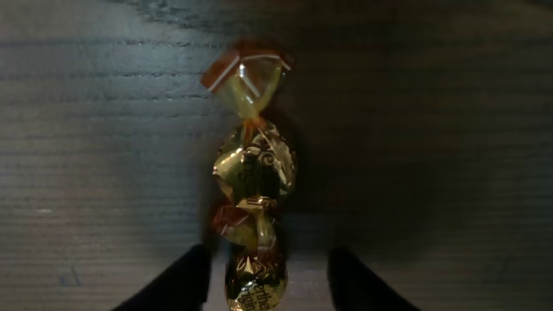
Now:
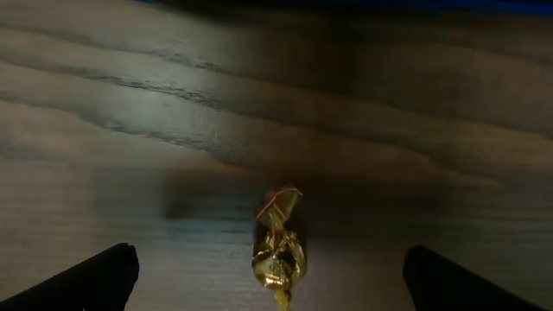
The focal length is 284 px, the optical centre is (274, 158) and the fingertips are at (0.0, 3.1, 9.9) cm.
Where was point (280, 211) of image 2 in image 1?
[253, 89]
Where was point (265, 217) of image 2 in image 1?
[226, 94]
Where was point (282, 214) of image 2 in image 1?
[256, 95]
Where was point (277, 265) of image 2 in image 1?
[250, 173]
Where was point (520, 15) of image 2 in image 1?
out of view
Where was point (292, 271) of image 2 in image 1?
[275, 184]
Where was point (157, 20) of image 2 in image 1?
out of view
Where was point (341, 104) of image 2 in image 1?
out of view
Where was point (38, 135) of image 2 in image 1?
out of view
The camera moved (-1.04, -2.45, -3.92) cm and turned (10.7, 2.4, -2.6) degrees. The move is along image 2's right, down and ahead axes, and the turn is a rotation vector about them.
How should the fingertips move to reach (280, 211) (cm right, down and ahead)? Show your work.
Same point in image 1: (253, 89)
Lens distortion: small
With the camera's turn undone = (253, 89) rotated by (-10.7, -2.4, 2.6) degrees = (244, 142)
Shift in y = 142 - 211 = -69 px
Pixels from centre = 142 - 158 = -16 px
Depth = (focal length * move down - pixels from centre * move ahead) / shift = (284 * (-2.45) - (-16) * (-3.92)) / (-69) = (-695.8 - 62.72) / (-69) = -758.52 / (-69) = 11.0 cm
Right of the camera = (x - centre x) * depth / focal length = (280 - 274) * 11.0 / 284 = 0.2 cm
Down from the camera = (y - centre y) * depth / focal length = (211 - 158) * 11.0 / 284 = 2.1 cm
Offset = (right, down, depth) - fingertips = (0.2, 2.1, 11.0) - (0.0, 3.1, 9.9) = (0.2, -1.0, 1.1) cm
Between the fingers? maybe
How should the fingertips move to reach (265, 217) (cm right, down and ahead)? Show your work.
Same point in image 1: (226, 94)
Lens distortion: small
With the camera's turn undone = (226, 94) rotated by (-10.7, -2.4, 2.6) degrees = (217, 145)
Shift in y = 145 - 217 = -72 px
Pixels from centre = 145 - 158 = -13 px
Depth = (focal length * move down - pixels from centre * move ahead) / shift = (284 * (-2.45) - (-13) * (-3.92)) / (-72) = (-695.8 - 50.96) / (-72) = -746.76 / (-72) = 10.4 cm
Right of the camera = (x - centre x) * depth / focal length = (265 - 274) * 10.4 / 284 = -0.3 cm
Down from the camera = (y - centre y) * depth / focal length = (217 - 158) * 10.4 / 284 = 2.2 cm
Offset = (right, down, depth) - fingertips = (-0.3, 2.2, 10.4) - (0.0, 3.1, 9.9) = (-0.3, -0.9, 0.5) cm
Between the fingers? maybe
